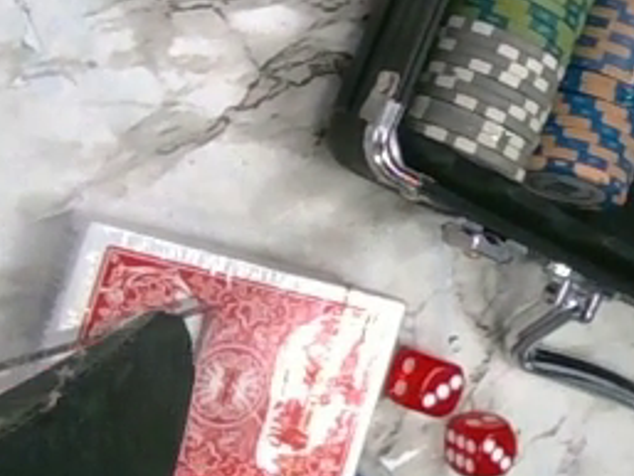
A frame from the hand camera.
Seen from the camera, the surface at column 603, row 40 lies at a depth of 0.31 meters.
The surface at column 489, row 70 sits 0.28 meters from the camera.
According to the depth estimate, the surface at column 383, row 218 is 0.33 meters from the camera.
